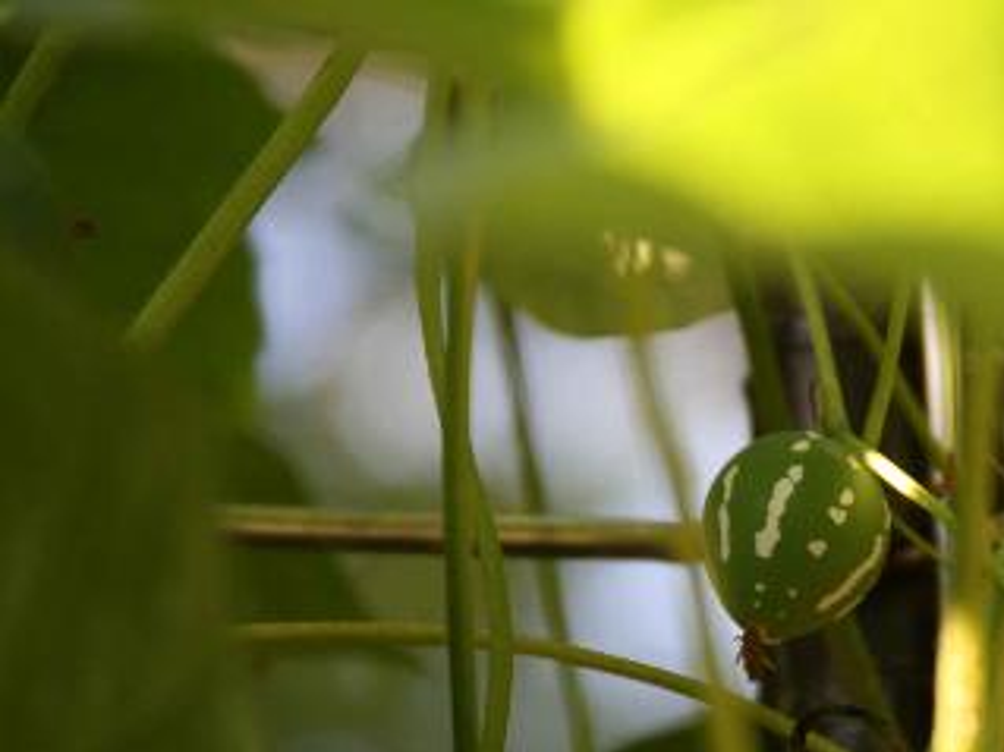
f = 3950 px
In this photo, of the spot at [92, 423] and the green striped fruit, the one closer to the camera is the spot at [92, 423].
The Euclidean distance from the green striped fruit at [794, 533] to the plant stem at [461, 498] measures 0.052 m.
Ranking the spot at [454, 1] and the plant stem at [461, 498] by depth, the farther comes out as the plant stem at [461, 498].
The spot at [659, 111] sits 0.350 m from the camera.
